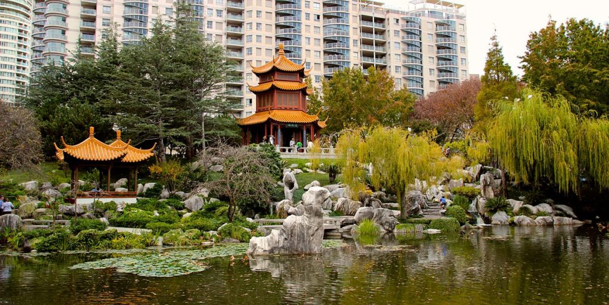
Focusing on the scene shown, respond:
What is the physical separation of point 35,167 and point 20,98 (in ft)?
68.2

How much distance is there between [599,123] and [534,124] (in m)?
3.14

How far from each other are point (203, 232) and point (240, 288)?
7.75 metres

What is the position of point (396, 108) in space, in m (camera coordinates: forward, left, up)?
(38.03, -7.66, 3.62)

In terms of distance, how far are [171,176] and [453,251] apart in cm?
1417

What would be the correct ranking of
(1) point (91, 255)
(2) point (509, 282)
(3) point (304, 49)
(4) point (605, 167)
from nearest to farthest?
(2) point (509, 282) → (1) point (91, 255) → (4) point (605, 167) → (3) point (304, 49)

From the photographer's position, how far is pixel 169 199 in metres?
21.8

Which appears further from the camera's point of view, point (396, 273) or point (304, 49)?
point (304, 49)

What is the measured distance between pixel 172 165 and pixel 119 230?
671 cm

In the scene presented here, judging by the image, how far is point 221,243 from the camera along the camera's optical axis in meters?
16.1

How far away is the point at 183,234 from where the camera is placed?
16.3m

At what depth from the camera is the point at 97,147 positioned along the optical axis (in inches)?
869

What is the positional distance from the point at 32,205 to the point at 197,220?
6923 mm

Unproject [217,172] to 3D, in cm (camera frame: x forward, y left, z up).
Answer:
(2620, 497, -114)

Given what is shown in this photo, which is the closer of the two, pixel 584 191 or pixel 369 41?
pixel 584 191

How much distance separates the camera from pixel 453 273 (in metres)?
10.7

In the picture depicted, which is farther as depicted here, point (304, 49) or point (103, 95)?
point (304, 49)

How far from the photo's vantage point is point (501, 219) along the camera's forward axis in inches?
870

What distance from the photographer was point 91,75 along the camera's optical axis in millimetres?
33312

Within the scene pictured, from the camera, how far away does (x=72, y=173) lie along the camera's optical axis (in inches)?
938

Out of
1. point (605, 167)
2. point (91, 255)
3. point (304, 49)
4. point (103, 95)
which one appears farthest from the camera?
point (304, 49)

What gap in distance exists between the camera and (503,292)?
8891 millimetres

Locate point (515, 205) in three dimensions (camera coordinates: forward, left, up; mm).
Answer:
(23219, -10665, -2662)
